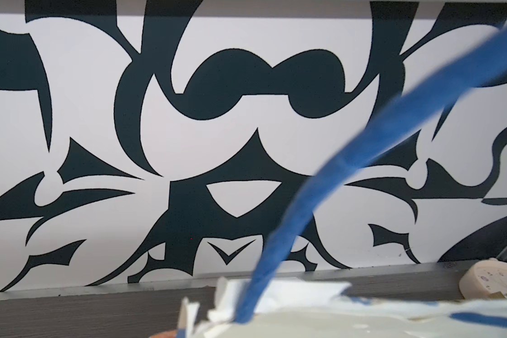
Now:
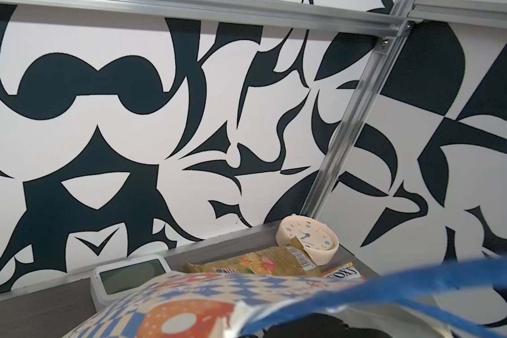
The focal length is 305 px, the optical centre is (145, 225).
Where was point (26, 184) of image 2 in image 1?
[172, 184]
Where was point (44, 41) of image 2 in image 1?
[223, 36]
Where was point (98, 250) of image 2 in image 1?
[228, 259]
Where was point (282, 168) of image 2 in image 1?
[486, 196]
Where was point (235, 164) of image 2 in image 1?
[418, 184]
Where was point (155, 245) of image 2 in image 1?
[290, 265]
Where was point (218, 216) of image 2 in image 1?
[376, 243]
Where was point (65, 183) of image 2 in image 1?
[210, 187]
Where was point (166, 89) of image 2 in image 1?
[348, 89]
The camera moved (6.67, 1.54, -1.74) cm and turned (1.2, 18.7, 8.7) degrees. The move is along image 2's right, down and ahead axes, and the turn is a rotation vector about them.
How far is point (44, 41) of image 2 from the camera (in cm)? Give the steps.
In image 1: (223, 36)
Lens distortion: small, but non-square pixels can throw off triangulation
Depth ~ 37.8 cm
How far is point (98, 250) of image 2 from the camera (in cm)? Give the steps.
In image 1: (228, 259)
Lens distortion: small
With the camera's turn undone = (228, 259) rotated by (-1.2, -18.7, -8.7) degrees = (131, 259)
Parallax in x = 131 - 98 = 33 px
Pixels from centre = 131 - 145 = -14 px
Depth = (focal length * move right - pixels from centre * move ahead) / parallax = (305 * 6.67 - (-14) * (-1.74)) / 33 = (2034.35 - 24.36) / 33 = 2009.99 / 33 = 60.9 cm
